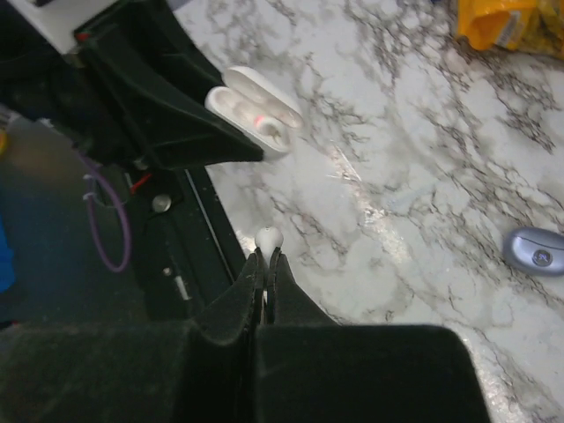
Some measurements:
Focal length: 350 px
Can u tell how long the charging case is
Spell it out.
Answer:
fifty-nine millimetres
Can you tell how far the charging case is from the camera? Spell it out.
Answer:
two hundred thirty-seven millimetres
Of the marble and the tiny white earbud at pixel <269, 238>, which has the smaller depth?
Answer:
the tiny white earbud
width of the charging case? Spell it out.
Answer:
thirty-six millimetres
